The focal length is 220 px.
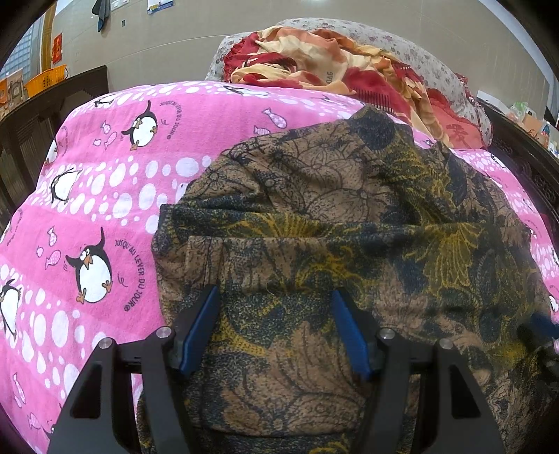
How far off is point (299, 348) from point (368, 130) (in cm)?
15.5

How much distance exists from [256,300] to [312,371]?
0.05m

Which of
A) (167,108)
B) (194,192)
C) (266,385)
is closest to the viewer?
(266,385)

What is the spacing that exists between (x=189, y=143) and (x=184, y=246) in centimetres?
8.9

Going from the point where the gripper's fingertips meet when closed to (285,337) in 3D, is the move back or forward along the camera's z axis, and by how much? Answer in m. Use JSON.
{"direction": "back", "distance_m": 0.035}

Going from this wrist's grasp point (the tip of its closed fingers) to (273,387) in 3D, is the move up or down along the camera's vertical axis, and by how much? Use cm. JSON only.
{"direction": "down", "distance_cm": 3.5}

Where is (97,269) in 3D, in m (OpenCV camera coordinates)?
(-0.122, 0.024, 0.107)

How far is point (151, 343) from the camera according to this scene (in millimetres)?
62

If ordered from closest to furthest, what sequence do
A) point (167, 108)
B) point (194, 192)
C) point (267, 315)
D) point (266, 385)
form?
point (266, 385) → point (267, 315) → point (194, 192) → point (167, 108)

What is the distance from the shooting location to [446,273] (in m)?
0.11

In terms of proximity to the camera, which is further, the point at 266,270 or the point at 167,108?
the point at 167,108

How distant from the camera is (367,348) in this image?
0.216 feet

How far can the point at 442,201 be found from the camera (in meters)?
0.12

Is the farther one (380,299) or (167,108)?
(167,108)

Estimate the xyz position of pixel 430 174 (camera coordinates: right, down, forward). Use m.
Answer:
(0.115, -0.044, 0.125)

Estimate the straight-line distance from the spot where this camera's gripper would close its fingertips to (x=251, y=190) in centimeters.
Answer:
6.3

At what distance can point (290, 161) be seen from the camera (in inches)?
5.66

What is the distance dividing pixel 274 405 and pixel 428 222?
147 mm

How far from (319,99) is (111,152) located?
25.6 centimetres

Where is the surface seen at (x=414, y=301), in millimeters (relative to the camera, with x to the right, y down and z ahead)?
(83, 41, 105)

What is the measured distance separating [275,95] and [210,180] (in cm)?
13.1

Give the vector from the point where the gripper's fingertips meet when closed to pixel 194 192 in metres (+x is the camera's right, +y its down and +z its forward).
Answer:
(-0.053, -0.062, 0.002)

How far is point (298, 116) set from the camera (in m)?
0.17

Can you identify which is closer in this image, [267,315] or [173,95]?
[267,315]

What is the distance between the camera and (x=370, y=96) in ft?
1.61

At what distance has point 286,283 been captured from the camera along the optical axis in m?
0.11

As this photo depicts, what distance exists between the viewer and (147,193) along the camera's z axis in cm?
14.3
